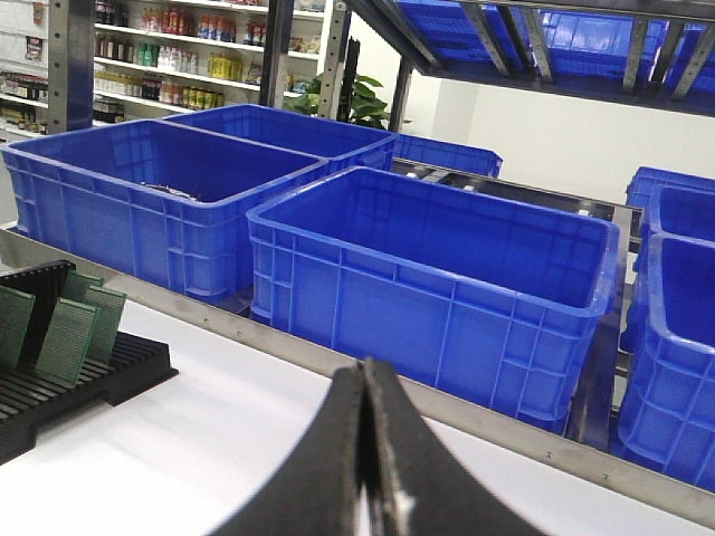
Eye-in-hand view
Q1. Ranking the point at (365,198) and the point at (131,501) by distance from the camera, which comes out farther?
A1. the point at (365,198)

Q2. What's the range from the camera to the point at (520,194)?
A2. 1.463 meters

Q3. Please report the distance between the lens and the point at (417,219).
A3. 0.916 meters

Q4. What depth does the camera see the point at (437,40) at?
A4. 2.158 meters

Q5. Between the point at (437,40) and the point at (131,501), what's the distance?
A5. 2.058 meters

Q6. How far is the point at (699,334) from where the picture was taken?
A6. 0.778 meters

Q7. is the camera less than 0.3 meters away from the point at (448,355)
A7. no

